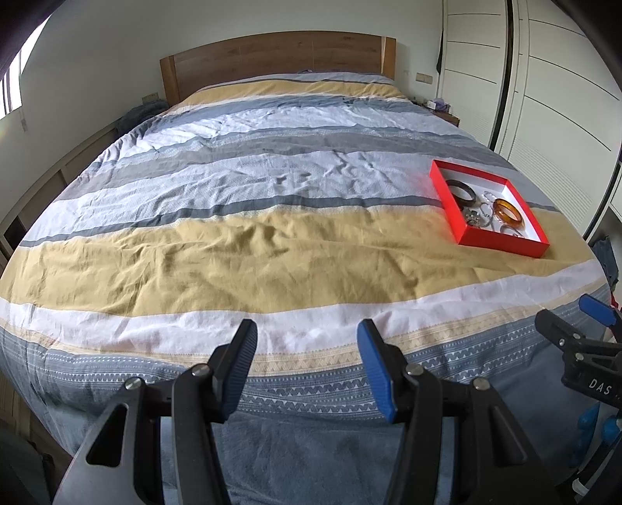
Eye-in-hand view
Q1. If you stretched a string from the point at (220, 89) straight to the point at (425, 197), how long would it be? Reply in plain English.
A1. Around 1464 mm, point to point.

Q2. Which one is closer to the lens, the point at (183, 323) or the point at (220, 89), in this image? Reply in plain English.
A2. The point at (183, 323), I think.

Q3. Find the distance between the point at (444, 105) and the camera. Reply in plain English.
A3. The depth is 1422 mm.

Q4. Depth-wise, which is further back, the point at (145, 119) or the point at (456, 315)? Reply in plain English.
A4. It would be the point at (145, 119).

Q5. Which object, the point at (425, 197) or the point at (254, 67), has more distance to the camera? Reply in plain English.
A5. The point at (254, 67) is the more distant one.

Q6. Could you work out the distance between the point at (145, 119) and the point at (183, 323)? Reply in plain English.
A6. Somewhere around 1911 mm.

